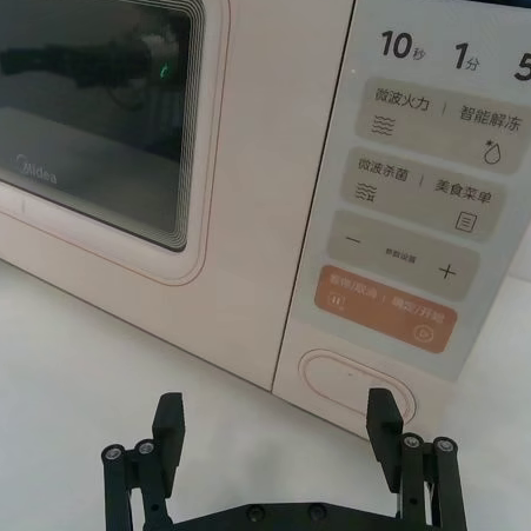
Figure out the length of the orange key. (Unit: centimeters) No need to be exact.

6 cm

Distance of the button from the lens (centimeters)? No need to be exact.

22 cm

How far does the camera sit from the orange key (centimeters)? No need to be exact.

20 cm

